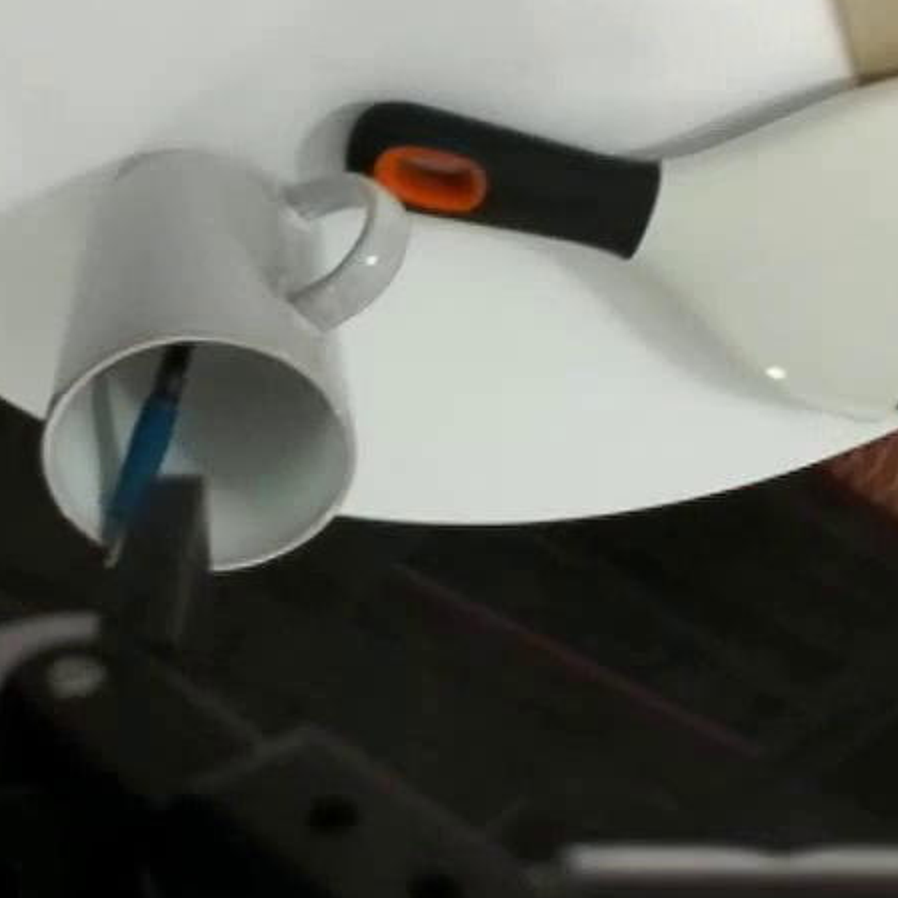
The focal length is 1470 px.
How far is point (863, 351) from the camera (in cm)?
56.2
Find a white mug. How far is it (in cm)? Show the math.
Position in the image: (199, 269)
Edge pixels: (71, 322), (342, 385)
Size in the image = √((342 − 71)² + (385 − 322)²) = 278 px
Physical size ≈ 7.9 cm
Distance from the camera = focal length × physical size / size in the image = 1470 × 7.9 / 278 = 41.8 cm
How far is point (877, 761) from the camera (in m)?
1.917
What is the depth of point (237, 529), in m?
0.454
